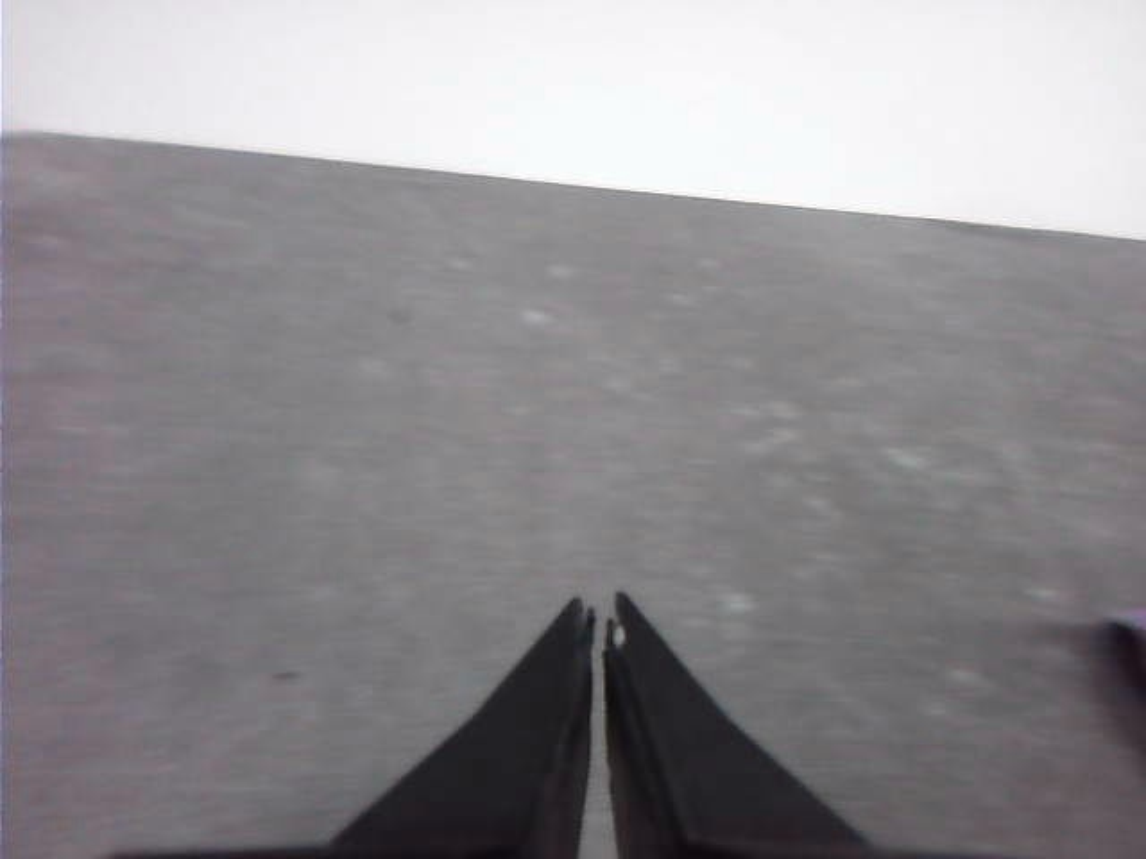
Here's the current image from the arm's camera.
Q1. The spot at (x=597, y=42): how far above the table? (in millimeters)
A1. 113

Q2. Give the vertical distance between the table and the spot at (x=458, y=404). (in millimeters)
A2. 0

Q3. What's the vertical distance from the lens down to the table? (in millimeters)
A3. 207

